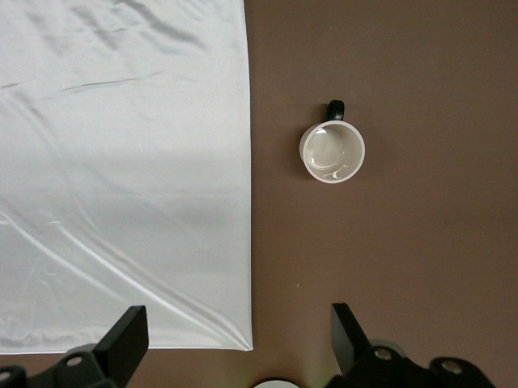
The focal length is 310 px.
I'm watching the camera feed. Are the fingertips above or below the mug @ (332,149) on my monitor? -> Below.
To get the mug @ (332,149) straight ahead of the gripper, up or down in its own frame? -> Up.
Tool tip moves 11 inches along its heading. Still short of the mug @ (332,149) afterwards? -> Yes.
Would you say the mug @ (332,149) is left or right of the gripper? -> right
